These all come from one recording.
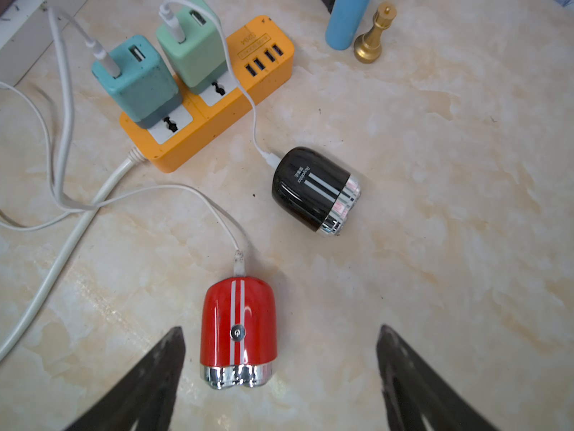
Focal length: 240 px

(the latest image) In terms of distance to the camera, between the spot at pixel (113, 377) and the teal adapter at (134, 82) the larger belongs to the spot at pixel (113, 377).
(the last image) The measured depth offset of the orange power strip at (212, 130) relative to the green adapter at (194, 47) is 5.8 centimetres.
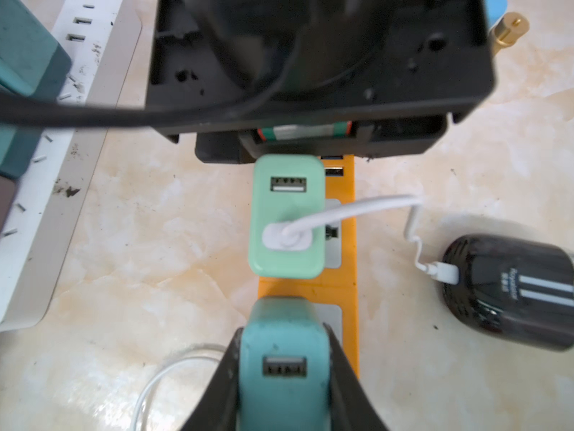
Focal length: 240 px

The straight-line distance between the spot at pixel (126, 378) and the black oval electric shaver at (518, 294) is 22.3 centimetres.
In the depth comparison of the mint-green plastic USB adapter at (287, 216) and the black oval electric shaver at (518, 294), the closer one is the mint-green plastic USB adapter.
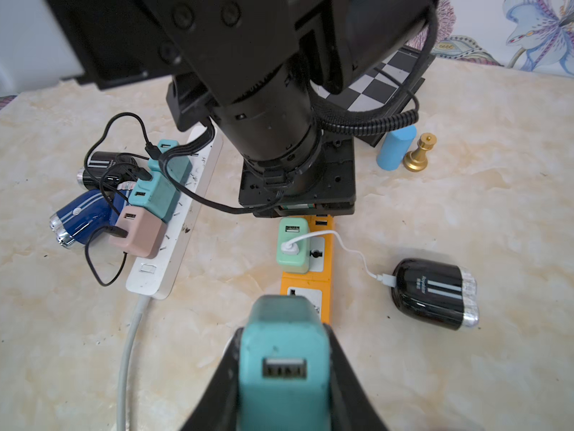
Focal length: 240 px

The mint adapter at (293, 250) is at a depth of 21.1 centimetres.
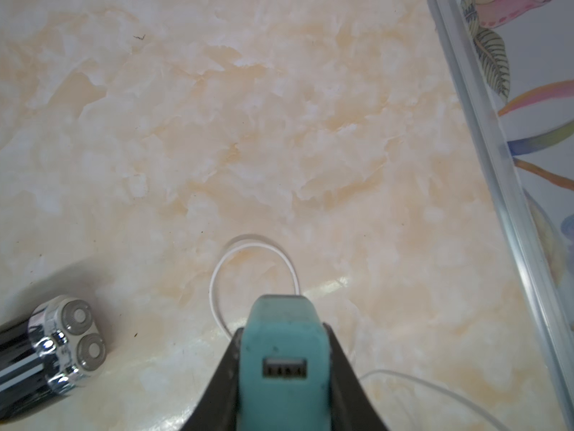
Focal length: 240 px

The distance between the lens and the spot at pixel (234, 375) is 7.4 centimetres.
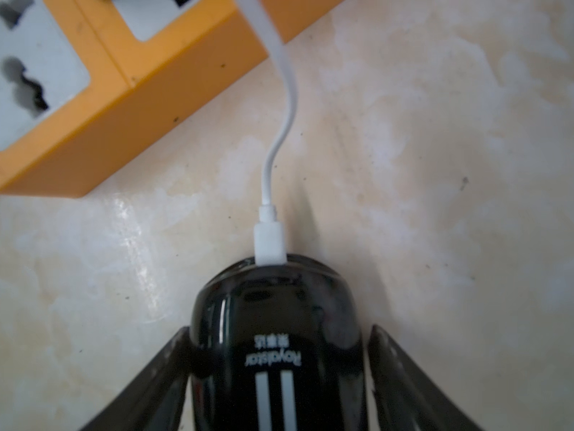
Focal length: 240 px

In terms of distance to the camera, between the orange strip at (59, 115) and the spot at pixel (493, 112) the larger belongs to the spot at pixel (493, 112).
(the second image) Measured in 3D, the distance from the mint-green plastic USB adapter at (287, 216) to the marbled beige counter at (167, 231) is 10.7 centimetres.
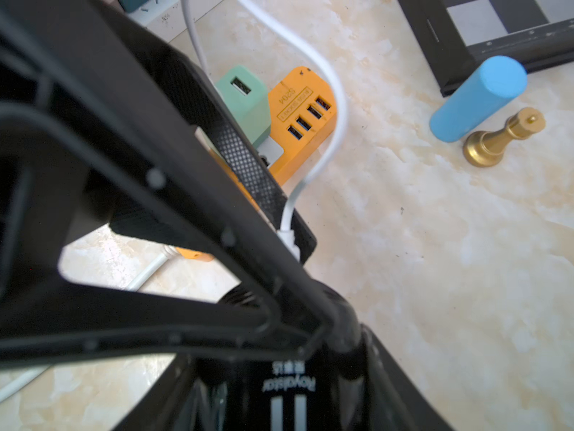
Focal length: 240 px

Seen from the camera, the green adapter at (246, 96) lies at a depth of 11.7 centimetres.
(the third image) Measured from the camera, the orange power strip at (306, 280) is 24.4 centimetres away.
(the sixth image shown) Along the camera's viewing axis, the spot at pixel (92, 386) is 16.9 centimetres out.
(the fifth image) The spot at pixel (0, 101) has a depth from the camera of 6.4 centimetres.
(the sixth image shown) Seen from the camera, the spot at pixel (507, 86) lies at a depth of 15.5 centimetres.
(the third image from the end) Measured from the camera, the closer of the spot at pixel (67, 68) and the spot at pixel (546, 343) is the spot at pixel (67, 68).
